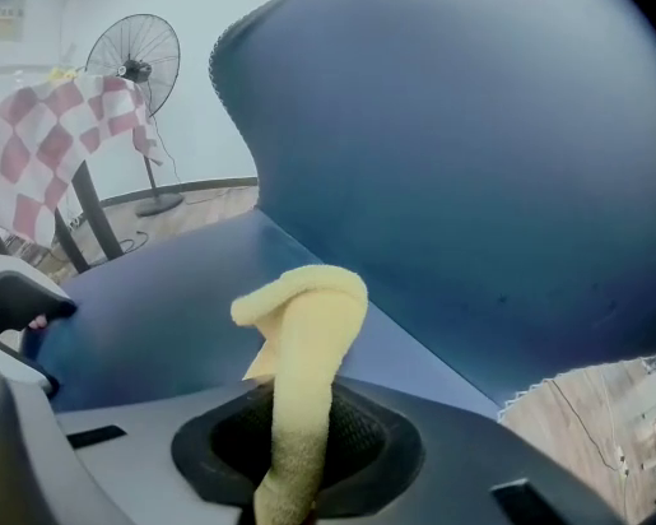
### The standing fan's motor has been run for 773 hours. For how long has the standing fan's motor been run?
773 hours

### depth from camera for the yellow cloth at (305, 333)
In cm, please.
8.4

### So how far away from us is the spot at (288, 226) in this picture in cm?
24.3

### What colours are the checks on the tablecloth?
The checks are a pinkish red and white.

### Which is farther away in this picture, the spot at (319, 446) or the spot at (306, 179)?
spot at (306, 179)

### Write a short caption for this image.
A gripper's view of a yellow cloth in front of a blue surface, with a fan in the background.

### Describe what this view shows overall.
A soft, folded piece of fabric sticks up in front of the camera, near a dark oval opening in the device at the bottom of the frame. Behind it is a large, smooth blue surface with a raised part. In the background there are a standing fan, a table with a checked cover and a wooden floor.

